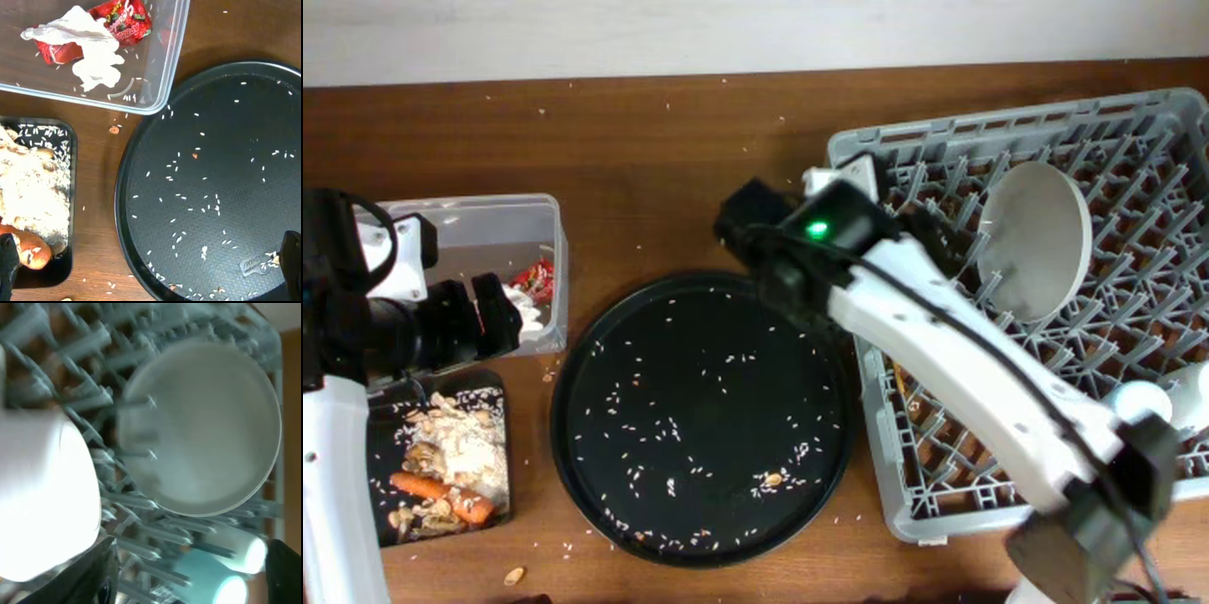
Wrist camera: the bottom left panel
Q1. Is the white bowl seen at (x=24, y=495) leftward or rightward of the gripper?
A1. left

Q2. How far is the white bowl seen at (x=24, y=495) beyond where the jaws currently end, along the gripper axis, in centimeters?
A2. 7.3

